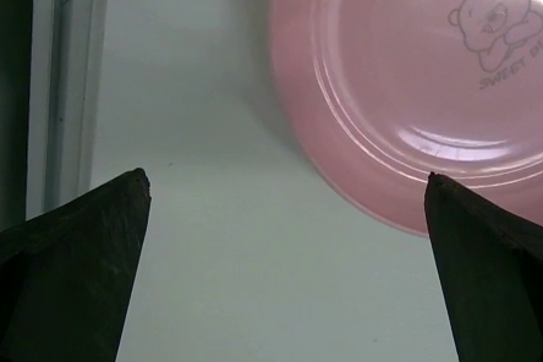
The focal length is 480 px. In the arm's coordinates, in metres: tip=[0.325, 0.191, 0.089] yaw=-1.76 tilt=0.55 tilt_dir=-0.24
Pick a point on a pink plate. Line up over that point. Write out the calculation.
Pink plate: pixel (484, 21)
Where the gripper would land: (290, 128)
Offset right in the image ≈ 0.086 m
Offset up in the image ≈ 0.041 m
Image right, in the arm's axes = (cos(yaw), sin(yaw)) = (cos(-1.76), sin(-1.76)) = (-0.188, -0.982)
Image up, in the arm's axes = (-sin(yaw), cos(yaw)) = (0.982, -0.188)
Move = offset right × image right + offset up × image up = 0.086 × (-0.188, -0.982) + 0.041 × (0.982, -0.188) = (0.024, -0.092) m
Target = tip + move = (0.325, 0.191) + (0.024, -0.092) = (0.349, 0.099) m
Distance to move = √(0.024² + (-0.092)²) = 0.095 m
Lined up to begin with (within 0.02 m)? 0.095 ≥ 0.02, so no
